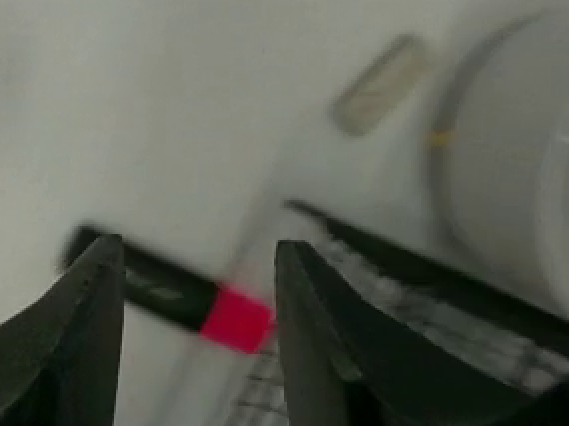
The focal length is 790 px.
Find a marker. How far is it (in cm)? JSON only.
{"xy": [191, 301], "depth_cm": 35.3}
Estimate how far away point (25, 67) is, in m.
0.32
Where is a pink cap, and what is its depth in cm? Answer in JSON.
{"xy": [241, 321], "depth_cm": 36.4}
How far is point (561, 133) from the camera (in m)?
0.32
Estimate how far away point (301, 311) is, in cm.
11.2
